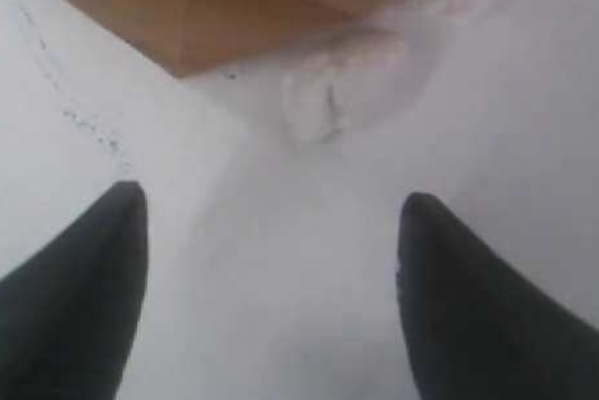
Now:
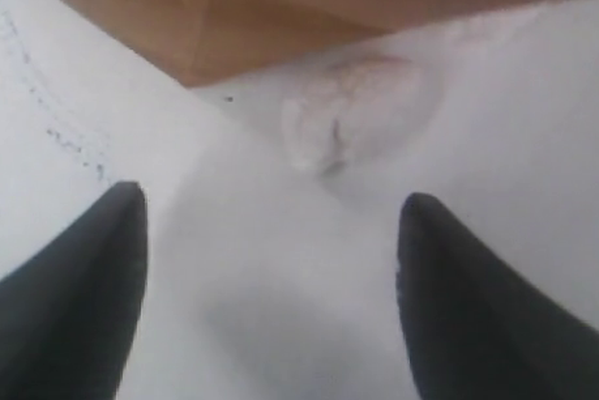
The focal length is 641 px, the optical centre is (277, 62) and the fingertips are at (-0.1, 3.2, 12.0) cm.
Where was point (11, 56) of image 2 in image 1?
[28, 45]
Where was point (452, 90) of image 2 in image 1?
[436, 60]
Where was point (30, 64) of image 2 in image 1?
[46, 51]
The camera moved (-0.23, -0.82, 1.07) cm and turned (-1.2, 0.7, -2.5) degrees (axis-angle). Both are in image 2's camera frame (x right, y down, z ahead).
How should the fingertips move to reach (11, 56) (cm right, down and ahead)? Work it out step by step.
Same point in image 1: (28, 45)
Lens distortion: small
Corrected for the turn = (28, 45) rotated by (1.2, -0.7, 2.5) degrees = (20, 20)
Parallax in y = 20 - 56 = -36 px
Pixels from centre = 20 - 62 = -42 px
Depth = (focal length * move down - pixels from centre * move ahead) / parallax = (641 * (-0.82) - (-42) * 1.07) / (-36) = (-525.62 - (-44.94)) / (-36) = -480.68 / (-36) = 13.4 cm
Right of the camera = (x - centre x) * depth / focal length = (11 - 277) * 13.4 / 641 = -5.6 cm
Down from the camera = (y - centre y) * depth / focal length = (56 - 62) * 13.4 / 641 = -0.1 cm
Offset = (right, down, depth) - fingertips = (-5.6, -0.1, 13.4) - (-0.1, 3.2, 12.0) = (-5.5, -3.3, 1.4) cm
Between the fingers? no
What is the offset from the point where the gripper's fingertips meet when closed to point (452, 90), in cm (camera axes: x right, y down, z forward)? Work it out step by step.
Same point in image 1: (436, 60)
Lens distortion: small
Corrected for the turn = (436, 60) rotated by (1.2, -0.7, 2.5) degrees = (428, 53)
Parallax in y = 53 - 90 = -37 px
Pixels from centre = 53 - 62 = -9 px
Depth = (focal length * move down - pixels from centre * move ahead) / parallax = (641 * (-0.82) - (-9) * 1.07) / (-37) = (-525.62 - (-9.63)) / (-37) = -515.99 / (-37) = 13.9 cm
Right of the camera = (x - centre x) * depth / focal length = (452 - 277) * 13.9 / 641 = 3.8 cm
Down from the camera = (y - centre y) * depth / focal length = (90 - 62) * 13.9 / 641 = 0.6 cm
Offset = (right, down, depth) - fingertips = (3.8, 0.6, 13.9) - (-0.1, 3.2, 12.0) = (3.9, -2.6, 1.9) cm
Between the fingers? no
